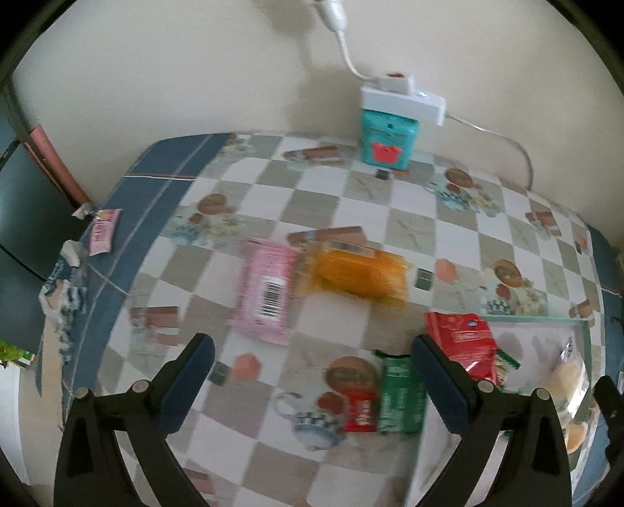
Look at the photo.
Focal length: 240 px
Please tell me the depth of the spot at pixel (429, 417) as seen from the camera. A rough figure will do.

16 cm

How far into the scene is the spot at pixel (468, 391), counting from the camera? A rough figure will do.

6 cm

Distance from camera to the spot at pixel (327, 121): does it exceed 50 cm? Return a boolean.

false

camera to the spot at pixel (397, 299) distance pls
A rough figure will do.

24 cm

